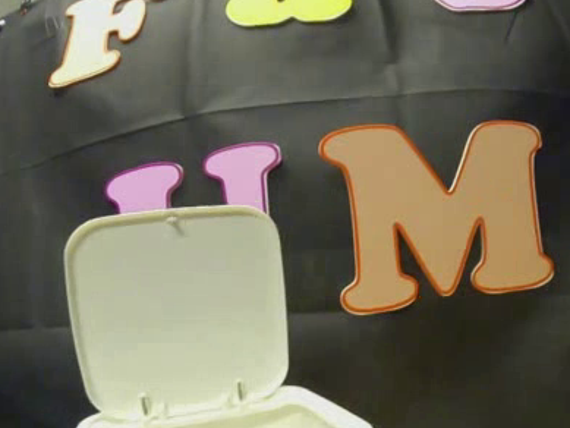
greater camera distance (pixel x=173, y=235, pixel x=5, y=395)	pixel x=5, y=395
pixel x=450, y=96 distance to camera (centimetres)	67.6
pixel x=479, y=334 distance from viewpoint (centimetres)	61.1
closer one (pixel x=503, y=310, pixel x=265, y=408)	pixel x=265, y=408
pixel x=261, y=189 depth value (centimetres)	71.3
